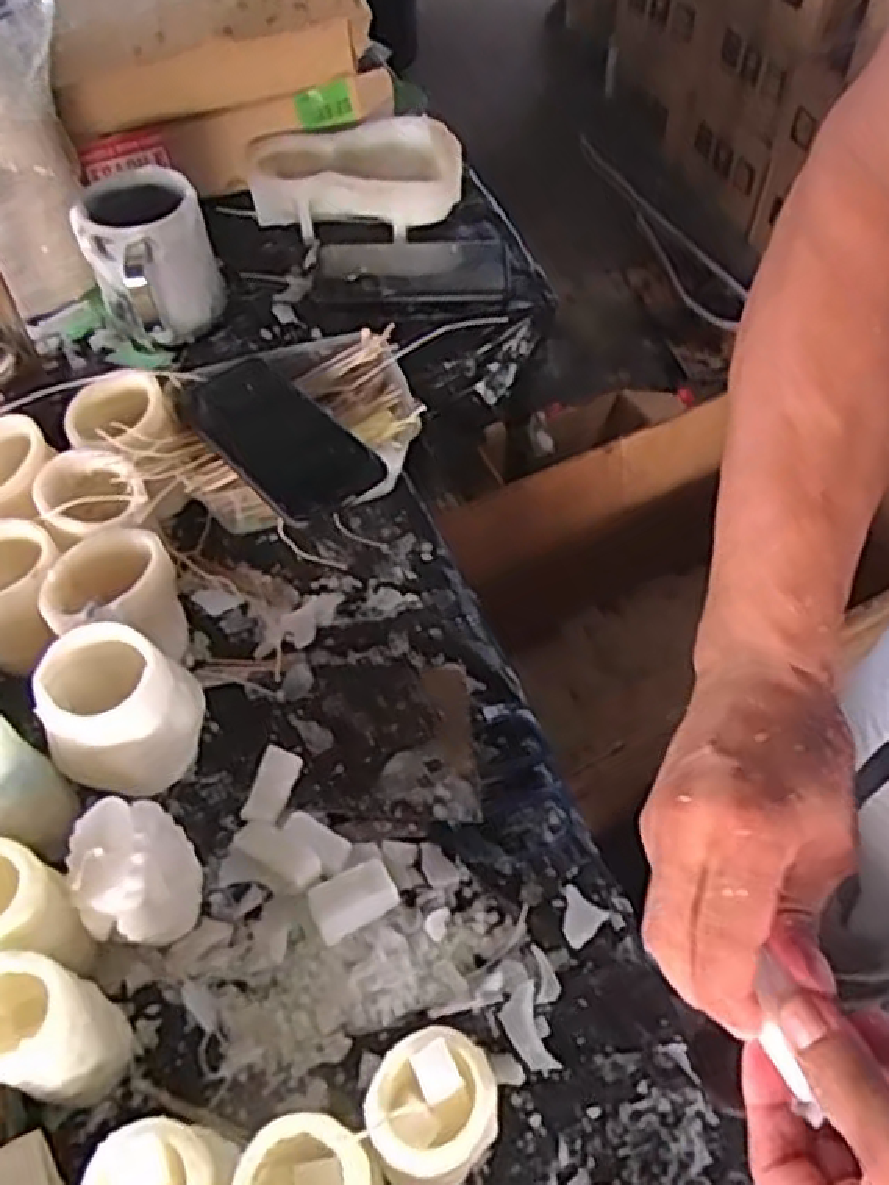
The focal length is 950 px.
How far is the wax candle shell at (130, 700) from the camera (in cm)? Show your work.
Edge pixels: (119, 623), (119, 796)
Actual span ≈ 9.6 cm
Apparent span = 796 - 623 = 173 px
Distance = focal length × actual span / apparent span = 950 × 9.6 / 173 = 52.7 cm
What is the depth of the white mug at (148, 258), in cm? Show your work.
Edge pixels: (122, 172), (179, 346)
Actual span ≈ 13.7 cm
Apparent span = √((179 - 122)² + (346 - 172)²) = 183 px
Distance = focal length × actual span / apparent span = 950 × 13.7 / 183 = 71.1 cm
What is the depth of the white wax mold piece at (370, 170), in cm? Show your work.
Edge pixels: (251, 199), (465, 162)
Actual span ≈ 18.6 cm
Apparent span = √((465 - 251)² + (199 - 162)²) = 217 px
Distance = focal length × actual span / apparent span = 950 × 18.6 / 217 = 81.4 cm
